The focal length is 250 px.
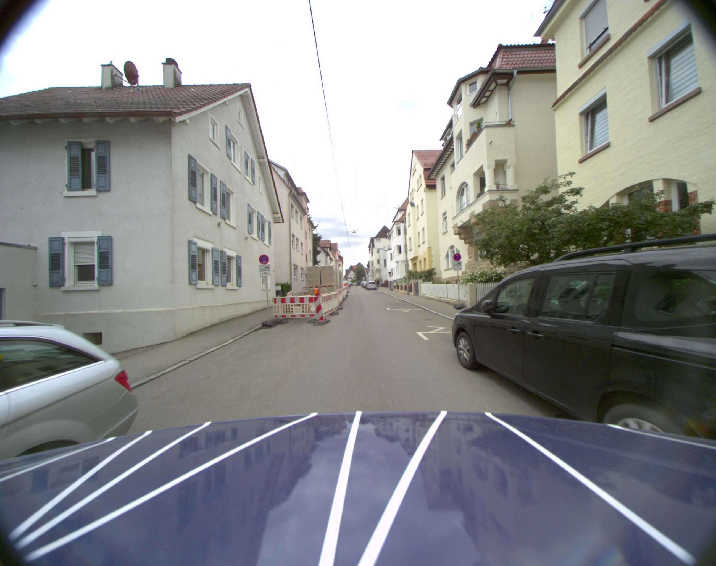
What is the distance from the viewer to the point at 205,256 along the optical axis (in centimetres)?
983

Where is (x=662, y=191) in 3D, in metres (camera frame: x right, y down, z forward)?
(7.51, -2.32, 6.23)

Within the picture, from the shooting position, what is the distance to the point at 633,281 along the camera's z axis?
6.51ft

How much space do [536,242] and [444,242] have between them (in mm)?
15147

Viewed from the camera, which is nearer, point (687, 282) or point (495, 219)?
point (687, 282)

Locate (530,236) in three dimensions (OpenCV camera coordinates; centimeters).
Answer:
(467, -135, 688)

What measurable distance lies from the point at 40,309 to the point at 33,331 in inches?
26.0

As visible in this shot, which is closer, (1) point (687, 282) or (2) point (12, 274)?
(1) point (687, 282)

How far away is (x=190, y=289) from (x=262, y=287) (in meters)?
6.67

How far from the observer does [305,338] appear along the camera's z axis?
8.02 m

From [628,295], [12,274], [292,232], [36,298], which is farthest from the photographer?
[292,232]

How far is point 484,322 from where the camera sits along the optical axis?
370 centimetres

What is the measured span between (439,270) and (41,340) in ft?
86.5

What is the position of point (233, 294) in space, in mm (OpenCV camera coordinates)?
(-5834, 401, 11677)

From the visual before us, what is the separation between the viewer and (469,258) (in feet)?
56.2

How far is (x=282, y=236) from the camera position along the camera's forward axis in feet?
72.3

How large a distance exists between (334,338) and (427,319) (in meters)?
5.08

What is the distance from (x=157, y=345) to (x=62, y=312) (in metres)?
3.28

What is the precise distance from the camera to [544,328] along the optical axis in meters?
2.66

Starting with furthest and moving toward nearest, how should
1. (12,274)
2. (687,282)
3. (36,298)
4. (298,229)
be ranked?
(298,229) > (36,298) > (12,274) > (687,282)

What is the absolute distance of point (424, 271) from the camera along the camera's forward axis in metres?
28.3

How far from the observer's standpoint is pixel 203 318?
9.19m
